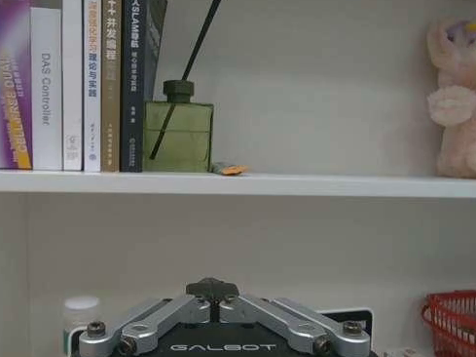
From the pink plush bear at pixel <465, 49>, how far is the white cap at pixel <80, 310>? Answer: approximately 71.9cm
Edge to edge, how wide is the white cap at pixel <80, 310>? Answer: approximately 3.9cm
